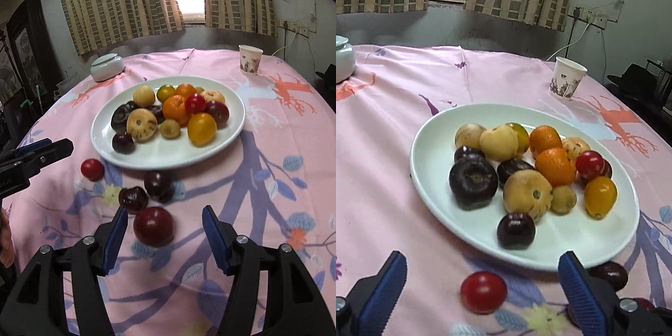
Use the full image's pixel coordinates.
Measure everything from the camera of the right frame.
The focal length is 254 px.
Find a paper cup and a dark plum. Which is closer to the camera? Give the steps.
Paper cup: at (568, 79), depth ≈ 47.0 cm
Dark plum: at (516, 229), depth ≈ 19.6 cm
Compare the depths: 19.6 < 47.0
Closer to the camera: dark plum
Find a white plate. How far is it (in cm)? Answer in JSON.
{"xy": [436, 190], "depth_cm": 23.4}
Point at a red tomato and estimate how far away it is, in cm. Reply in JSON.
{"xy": [484, 291], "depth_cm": 15.8}
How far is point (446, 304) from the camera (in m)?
0.168
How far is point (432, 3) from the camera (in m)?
0.876
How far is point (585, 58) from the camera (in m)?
1.170
